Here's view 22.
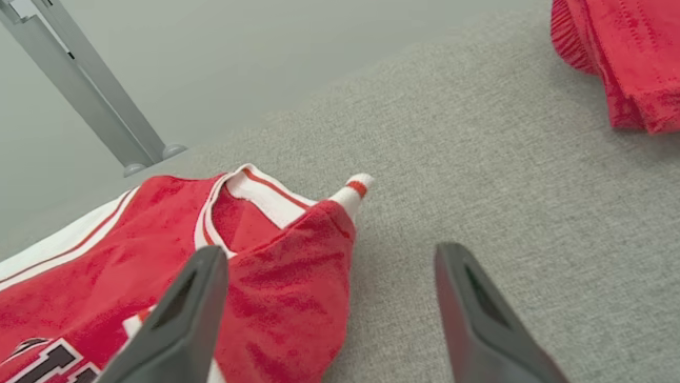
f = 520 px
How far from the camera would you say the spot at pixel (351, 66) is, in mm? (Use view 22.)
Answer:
Roughly 728 millimetres.
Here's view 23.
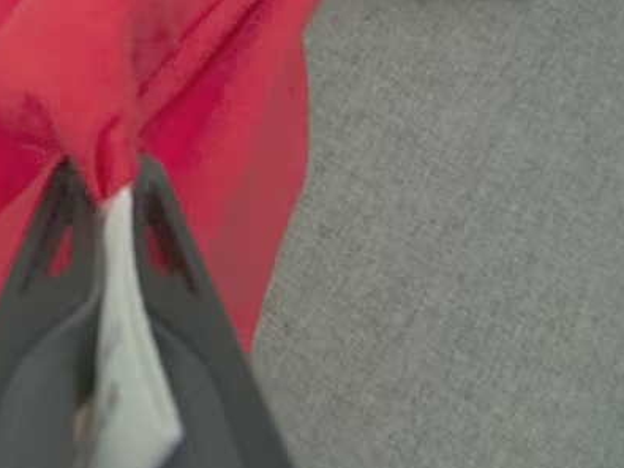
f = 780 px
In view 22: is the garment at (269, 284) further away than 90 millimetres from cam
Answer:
yes
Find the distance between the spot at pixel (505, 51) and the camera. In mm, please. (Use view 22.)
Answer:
Close to 322 millimetres.
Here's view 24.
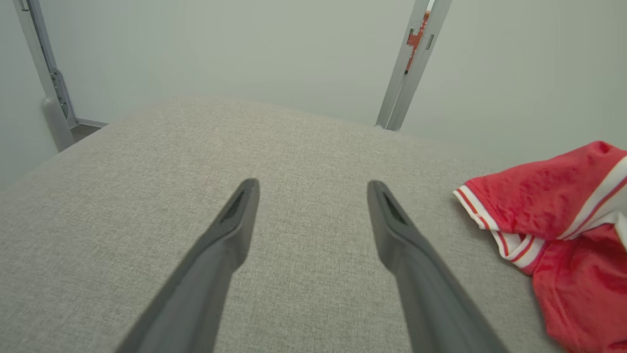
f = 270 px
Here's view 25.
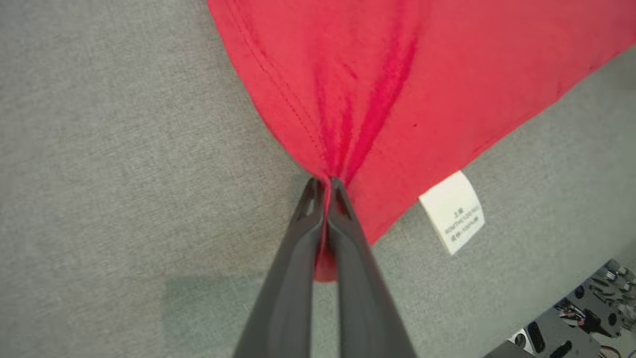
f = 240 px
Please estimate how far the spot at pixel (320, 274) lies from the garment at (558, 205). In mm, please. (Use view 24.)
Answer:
214 millimetres or so.
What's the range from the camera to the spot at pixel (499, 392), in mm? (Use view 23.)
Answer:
I'd estimate 230 millimetres.
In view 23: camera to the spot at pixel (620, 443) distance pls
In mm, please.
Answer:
Roughly 243 millimetres.
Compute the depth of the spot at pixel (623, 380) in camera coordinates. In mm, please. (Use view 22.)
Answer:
I'd say 153 millimetres.
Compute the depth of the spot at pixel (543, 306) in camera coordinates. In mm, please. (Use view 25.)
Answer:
Estimated at 191 millimetres.
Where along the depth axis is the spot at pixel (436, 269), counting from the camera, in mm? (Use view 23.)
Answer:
Maybe 231 millimetres.
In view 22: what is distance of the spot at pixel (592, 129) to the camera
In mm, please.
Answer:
Depth: 237 millimetres.
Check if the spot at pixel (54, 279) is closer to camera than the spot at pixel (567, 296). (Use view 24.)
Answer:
yes
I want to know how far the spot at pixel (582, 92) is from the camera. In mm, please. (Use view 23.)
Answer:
266 millimetres.
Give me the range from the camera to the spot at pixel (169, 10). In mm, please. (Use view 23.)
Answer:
Estimated at 136 millimetres.
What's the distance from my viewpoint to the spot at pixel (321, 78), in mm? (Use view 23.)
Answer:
I'd estimate 235 millimetres.
